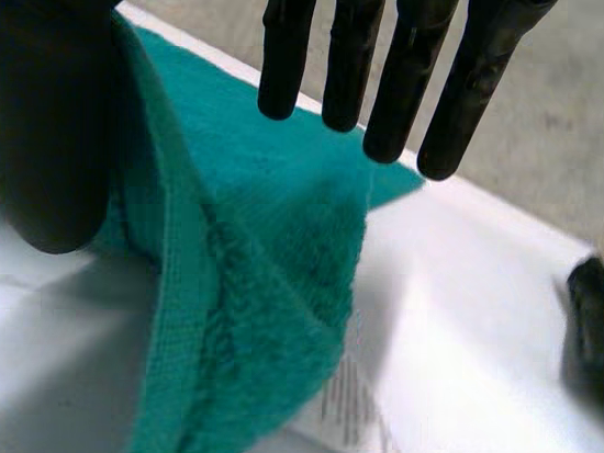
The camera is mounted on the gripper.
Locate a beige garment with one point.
This image doesn't seem to have a beige garment in it.

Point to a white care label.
(358, 408)

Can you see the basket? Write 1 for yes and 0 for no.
0

